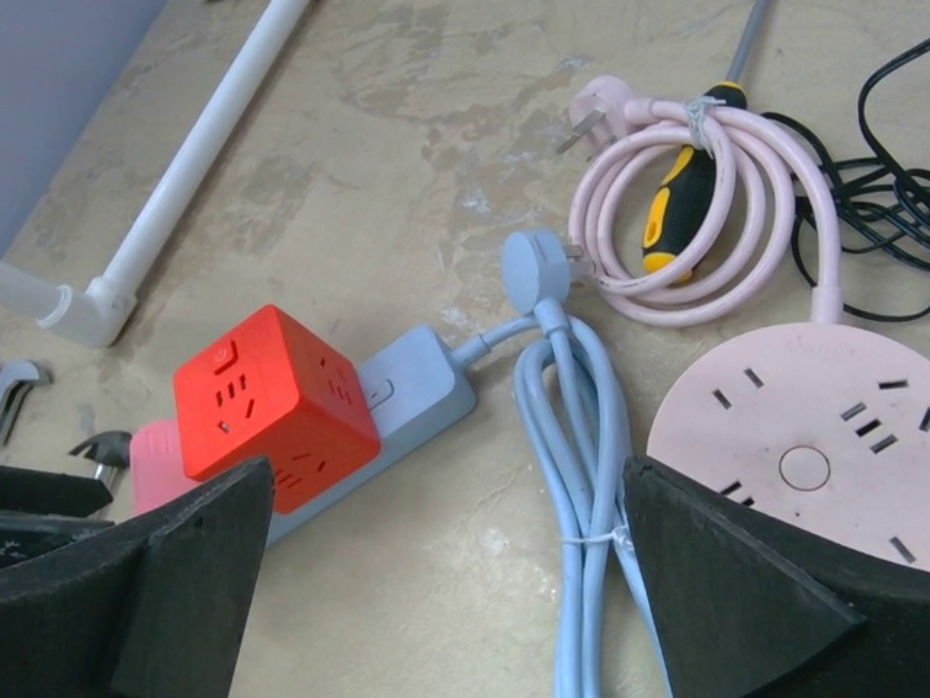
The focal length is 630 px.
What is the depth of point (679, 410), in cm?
22.4
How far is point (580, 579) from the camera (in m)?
0.227
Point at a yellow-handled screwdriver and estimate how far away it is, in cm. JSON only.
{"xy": [686, 188], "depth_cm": 26.3}
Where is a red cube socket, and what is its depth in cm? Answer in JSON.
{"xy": [271, 403], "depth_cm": 24.1}
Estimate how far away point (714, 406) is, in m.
0.219
